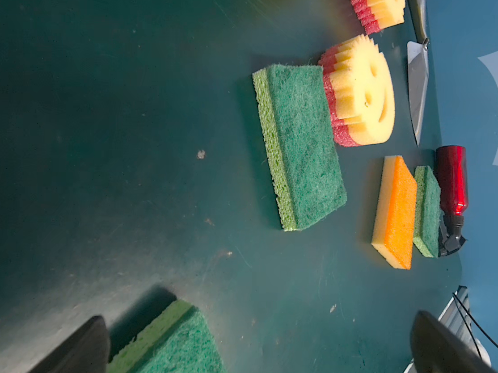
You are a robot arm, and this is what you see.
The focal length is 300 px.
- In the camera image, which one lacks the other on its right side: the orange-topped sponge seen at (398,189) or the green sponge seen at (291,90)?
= the orange-topped sponge
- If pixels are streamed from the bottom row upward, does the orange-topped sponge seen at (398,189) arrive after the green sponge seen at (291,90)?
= no
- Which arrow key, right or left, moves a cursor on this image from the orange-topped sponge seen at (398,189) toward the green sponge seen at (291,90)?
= left
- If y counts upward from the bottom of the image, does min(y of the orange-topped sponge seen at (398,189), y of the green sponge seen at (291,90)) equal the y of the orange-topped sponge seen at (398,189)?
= yes
